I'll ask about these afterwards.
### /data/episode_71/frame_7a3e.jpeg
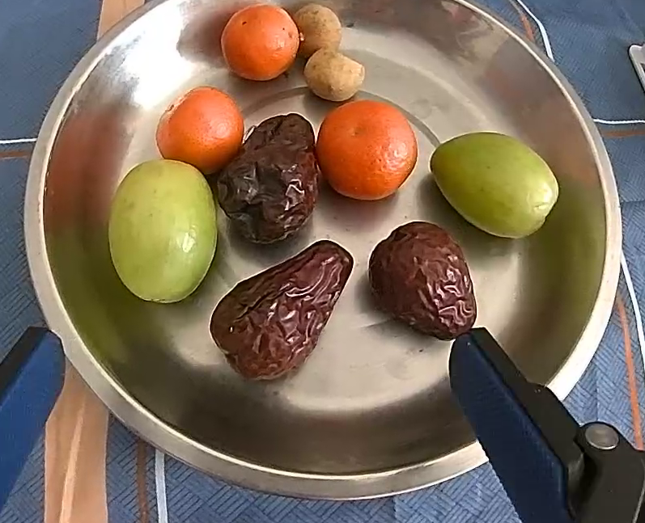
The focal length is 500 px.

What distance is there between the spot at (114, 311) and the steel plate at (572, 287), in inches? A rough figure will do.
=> 7 inches
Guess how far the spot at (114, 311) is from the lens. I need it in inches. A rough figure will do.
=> 6 inches
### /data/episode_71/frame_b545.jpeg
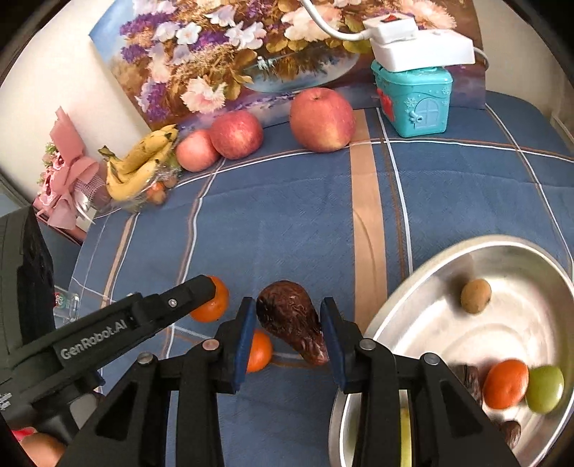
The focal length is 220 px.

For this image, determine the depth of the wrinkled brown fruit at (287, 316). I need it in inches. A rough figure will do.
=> 5 inches
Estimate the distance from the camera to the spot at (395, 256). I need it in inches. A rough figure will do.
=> 6 inches
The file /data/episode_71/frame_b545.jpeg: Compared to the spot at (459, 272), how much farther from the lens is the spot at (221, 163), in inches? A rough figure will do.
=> 8 inches
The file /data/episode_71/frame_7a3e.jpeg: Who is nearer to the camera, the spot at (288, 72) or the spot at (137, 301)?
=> the spot at (137, 301)
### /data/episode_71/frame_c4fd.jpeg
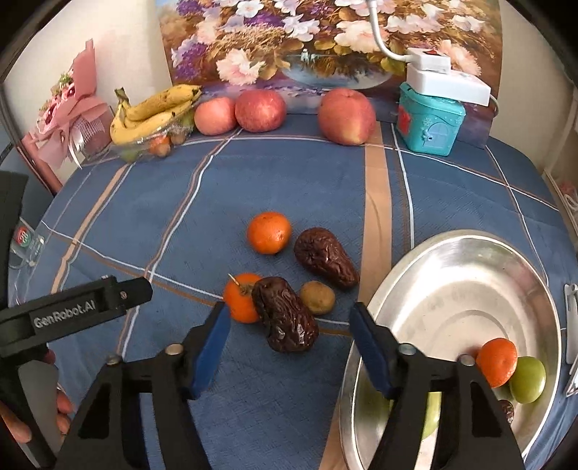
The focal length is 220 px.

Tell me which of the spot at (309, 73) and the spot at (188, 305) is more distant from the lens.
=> the spot at (309, 73)
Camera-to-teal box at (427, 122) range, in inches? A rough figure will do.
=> 8 inches
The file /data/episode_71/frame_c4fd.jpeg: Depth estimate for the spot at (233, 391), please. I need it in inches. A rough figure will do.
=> 5 inches
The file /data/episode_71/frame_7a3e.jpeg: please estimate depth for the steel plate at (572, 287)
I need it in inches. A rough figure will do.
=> 7 inches
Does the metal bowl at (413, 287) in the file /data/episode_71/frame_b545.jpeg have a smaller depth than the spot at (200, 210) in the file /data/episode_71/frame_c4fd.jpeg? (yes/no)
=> yes
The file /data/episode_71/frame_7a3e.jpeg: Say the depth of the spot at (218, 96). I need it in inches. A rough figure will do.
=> 7 inches
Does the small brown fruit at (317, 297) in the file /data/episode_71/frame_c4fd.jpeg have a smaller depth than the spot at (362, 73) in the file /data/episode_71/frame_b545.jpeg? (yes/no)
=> yes
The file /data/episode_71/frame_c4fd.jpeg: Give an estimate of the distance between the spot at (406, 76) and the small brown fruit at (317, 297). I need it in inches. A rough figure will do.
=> 13 inches
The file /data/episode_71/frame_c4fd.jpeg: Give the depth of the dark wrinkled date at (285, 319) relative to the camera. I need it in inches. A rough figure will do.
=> 5 inches
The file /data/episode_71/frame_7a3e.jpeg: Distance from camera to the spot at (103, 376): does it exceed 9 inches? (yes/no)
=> no
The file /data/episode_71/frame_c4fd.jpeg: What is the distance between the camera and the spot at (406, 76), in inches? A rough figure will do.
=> 9 inches
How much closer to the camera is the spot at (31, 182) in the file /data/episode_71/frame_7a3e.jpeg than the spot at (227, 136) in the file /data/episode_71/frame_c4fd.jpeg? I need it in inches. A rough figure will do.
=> 6 inches
